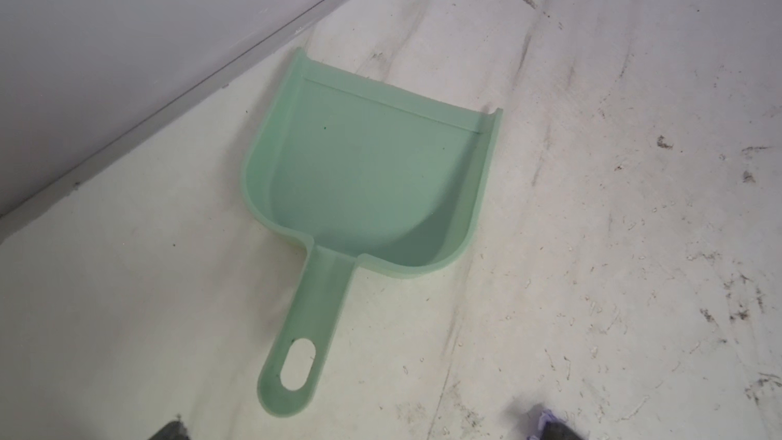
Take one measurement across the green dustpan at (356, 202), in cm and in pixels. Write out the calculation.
Physical span ≈ 20.1 cm
Endpoints: (293, 414), (392, 86)
Apparent span = √((392 − 293)² + (414 − 86)²) = 343 px
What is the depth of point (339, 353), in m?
0.208
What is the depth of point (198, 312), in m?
0.214
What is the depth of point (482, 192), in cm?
21.9
